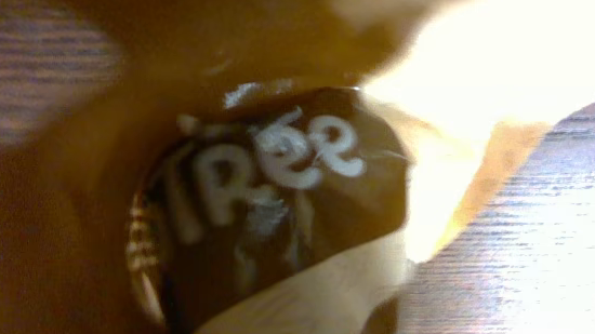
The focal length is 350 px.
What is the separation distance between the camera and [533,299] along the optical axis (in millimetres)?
96

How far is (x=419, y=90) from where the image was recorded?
3.32 inches

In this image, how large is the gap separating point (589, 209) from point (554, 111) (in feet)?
0.094

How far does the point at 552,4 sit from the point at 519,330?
0.089m

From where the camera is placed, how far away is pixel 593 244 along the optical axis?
88 millimetres

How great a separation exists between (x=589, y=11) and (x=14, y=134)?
14.2 cm

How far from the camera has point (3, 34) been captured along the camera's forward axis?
0.288 feet

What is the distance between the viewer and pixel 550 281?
0.306 ft

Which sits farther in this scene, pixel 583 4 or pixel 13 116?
pixel 13 116

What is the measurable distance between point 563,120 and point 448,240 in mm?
40

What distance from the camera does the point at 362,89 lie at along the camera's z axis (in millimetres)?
86

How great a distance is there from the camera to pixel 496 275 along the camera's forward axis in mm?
95

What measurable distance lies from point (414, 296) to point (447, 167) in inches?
1.60

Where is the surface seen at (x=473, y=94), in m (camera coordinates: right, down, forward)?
(0.042, -0.017, 0.082)

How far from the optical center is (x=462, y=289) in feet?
0.320

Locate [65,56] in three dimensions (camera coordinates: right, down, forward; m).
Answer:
(-0.057, -0.027, 0.089)

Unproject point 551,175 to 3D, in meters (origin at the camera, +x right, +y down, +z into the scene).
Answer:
(0.063, 0.002, 0.083)

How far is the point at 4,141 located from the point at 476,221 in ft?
0.420

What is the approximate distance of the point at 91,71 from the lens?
91 millimetres
